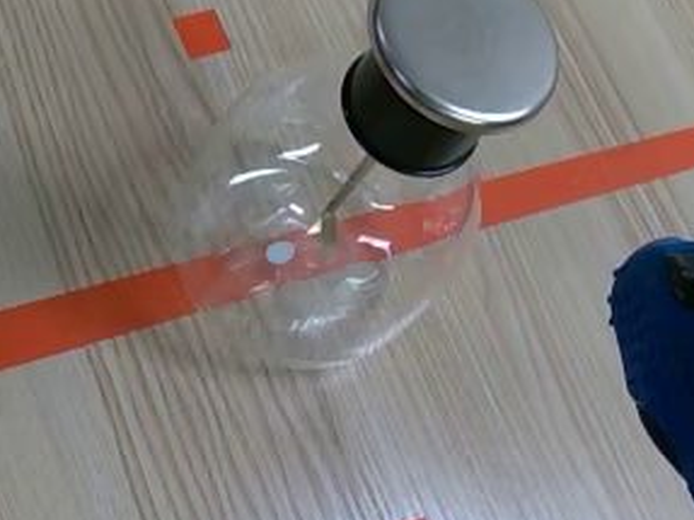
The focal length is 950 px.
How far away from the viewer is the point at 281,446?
331 millimetres

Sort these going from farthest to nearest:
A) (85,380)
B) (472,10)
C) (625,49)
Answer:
(625,49) → (85,380) → (472,10)

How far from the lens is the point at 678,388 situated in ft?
0.335

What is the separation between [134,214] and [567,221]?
18.5cm

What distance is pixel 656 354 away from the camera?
0.348 feet

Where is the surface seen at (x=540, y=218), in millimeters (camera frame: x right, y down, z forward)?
(82, -18, 407)

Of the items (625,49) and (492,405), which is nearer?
(492,405)

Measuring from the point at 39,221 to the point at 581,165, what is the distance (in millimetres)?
234

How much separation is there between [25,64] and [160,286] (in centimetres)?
10.2

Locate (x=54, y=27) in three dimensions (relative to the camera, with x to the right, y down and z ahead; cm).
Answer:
(-11.4, -9.1, 36.5)

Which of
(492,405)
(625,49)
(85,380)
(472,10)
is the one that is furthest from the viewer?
(625,49)

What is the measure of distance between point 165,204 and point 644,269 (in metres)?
0.264

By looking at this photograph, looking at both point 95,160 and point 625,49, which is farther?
point 625,49

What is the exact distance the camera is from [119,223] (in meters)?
0.343

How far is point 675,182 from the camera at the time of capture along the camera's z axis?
44.1 centimetres

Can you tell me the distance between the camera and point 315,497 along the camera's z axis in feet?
1.076

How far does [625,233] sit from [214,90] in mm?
188

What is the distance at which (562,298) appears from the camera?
394mm

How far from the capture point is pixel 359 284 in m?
0.364

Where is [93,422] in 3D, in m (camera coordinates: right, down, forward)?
(-0.084, 0.054, 0.313)

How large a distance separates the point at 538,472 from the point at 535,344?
5.1 cm

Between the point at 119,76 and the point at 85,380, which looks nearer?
the point at 85,380

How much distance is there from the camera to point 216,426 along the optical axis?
326 millimetres
